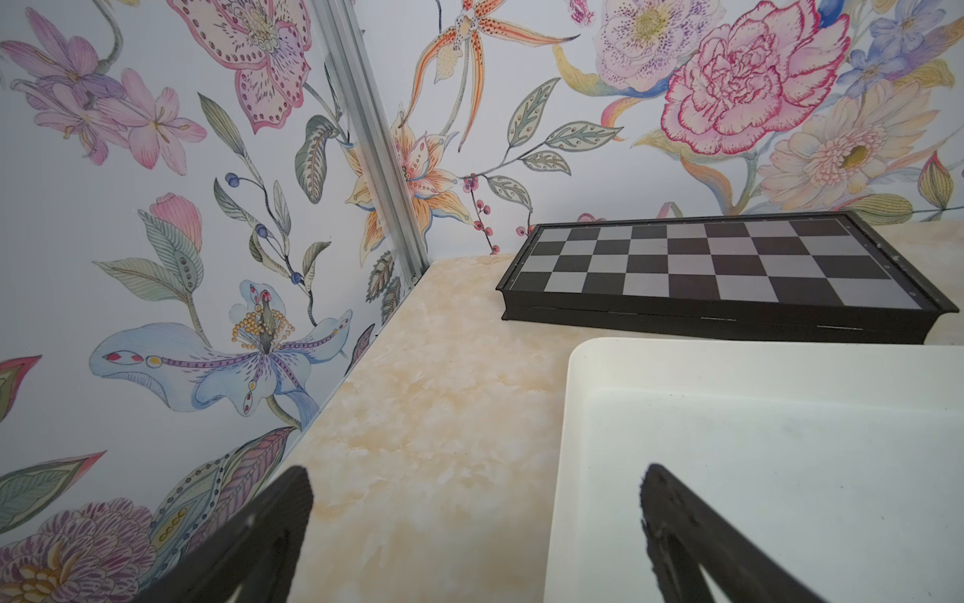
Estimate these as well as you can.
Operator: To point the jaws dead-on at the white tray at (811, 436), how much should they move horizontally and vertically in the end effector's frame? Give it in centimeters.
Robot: Right: 19.9 centimeters, then down: 7.4 centimeters.
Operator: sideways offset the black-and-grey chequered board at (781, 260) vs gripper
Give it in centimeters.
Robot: Right: 25.8 centimeters.
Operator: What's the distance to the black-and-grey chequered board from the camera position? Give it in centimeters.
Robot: 28.7 centimeters.
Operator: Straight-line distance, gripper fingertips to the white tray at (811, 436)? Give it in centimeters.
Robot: 22.7 centimeters.
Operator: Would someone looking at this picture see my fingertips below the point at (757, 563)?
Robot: No.
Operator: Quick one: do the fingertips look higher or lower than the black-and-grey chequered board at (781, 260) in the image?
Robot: Lower.
